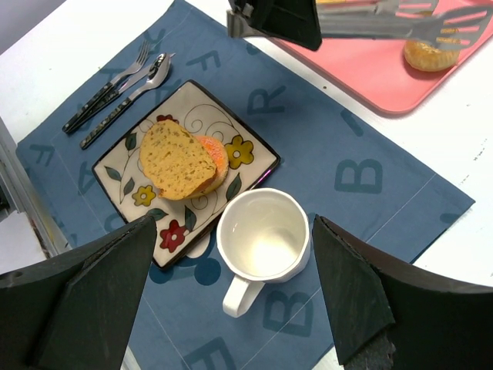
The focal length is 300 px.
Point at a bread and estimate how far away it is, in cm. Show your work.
Pixel: (177, 162)
Opposite edges: (149, 177), (200, 143)
Span in pixels = √((200 − 149)² + (177 − 143)²) = 61 px
Actual span ≈ 7.6 cm
Distance = focal length × actual span ÷ span in pixels = 300 × 7.6 ÷ 61 = 37.4 cm
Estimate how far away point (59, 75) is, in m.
0.585
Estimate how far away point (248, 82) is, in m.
0.465
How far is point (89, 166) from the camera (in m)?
0.482
